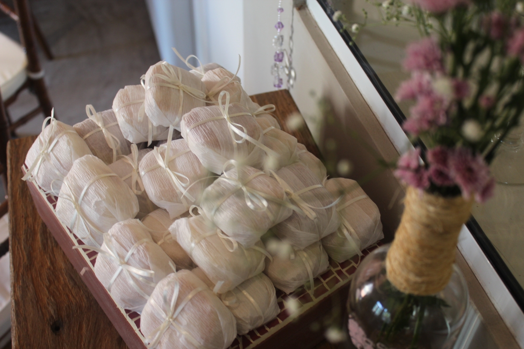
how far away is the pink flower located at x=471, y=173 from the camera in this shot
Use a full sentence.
The pink flower located at x=471, y=173 sits 29.8 centimetres from the camera.

